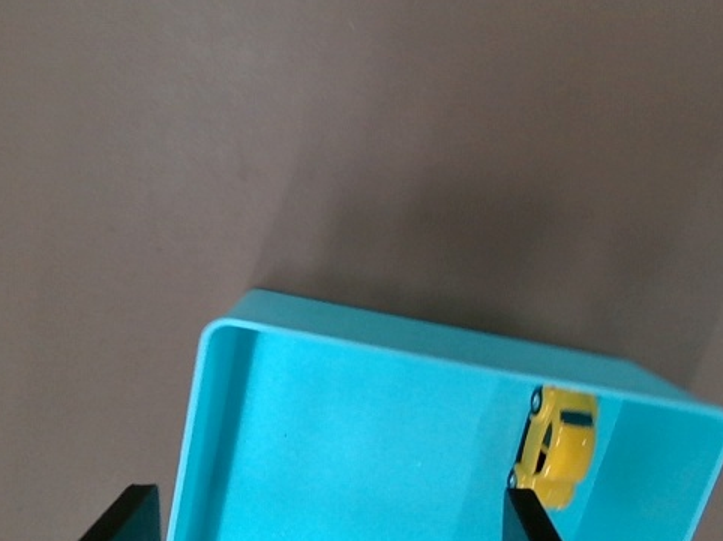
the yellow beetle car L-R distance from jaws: 5.4 inches right
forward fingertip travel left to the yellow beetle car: 9.0 inches
